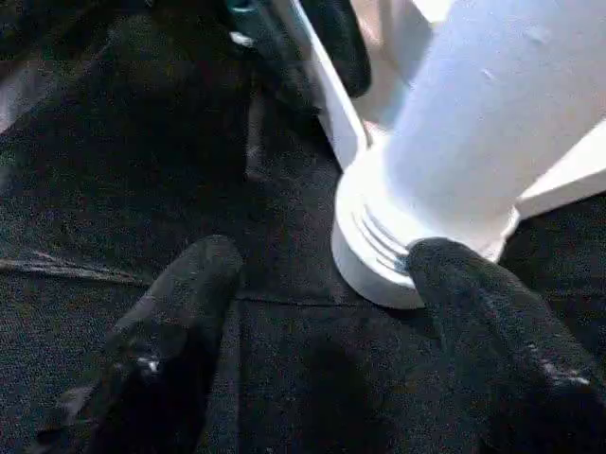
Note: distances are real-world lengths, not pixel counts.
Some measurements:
point <541, 252> to point <191, 35> straight line = 205 millimetres
viewer distance to point <541, 252> = 166 millimetres
estimated 3D distance, point <142, 236> to point <113, 316> = 31 millimetres
camera-to-point <398, 415> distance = 127 millimetres
camera depth of point <191, 35> = 199 millimetres
